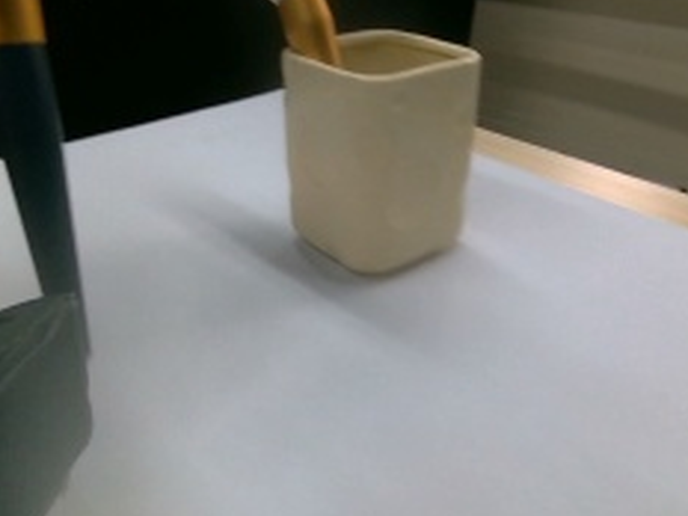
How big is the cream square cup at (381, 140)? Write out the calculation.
Physical size: about 13.5 cm
Edge pixels: (381, 31), (381, 271)
Apparent size = 271 - 31 = 240 px
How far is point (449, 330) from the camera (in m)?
0.30
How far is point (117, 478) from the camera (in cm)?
23.0
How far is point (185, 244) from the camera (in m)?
0.38
